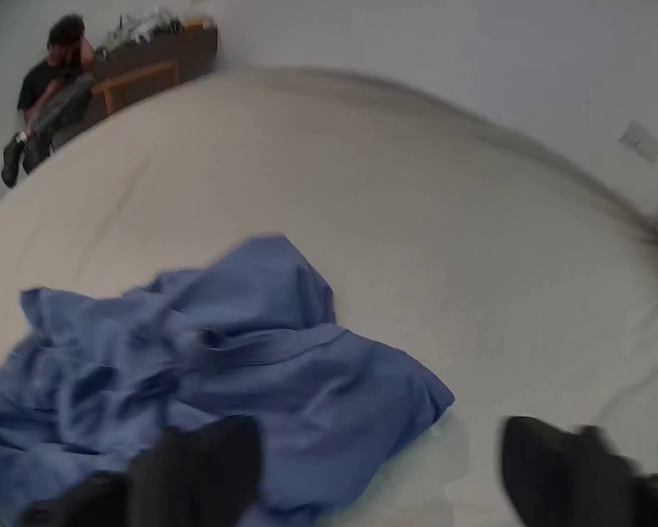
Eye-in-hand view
- Pick the farther one: the surface at (440, 404) or the surface at (279, 167).
- The surface at (279, 167)
- How far does the camera sit from the surface at (444, 325)?
- Roughly 255 millimeters
- What's the distance from my viewpoint to the surface at (494, 287)?
- Roughly 291 millimeters
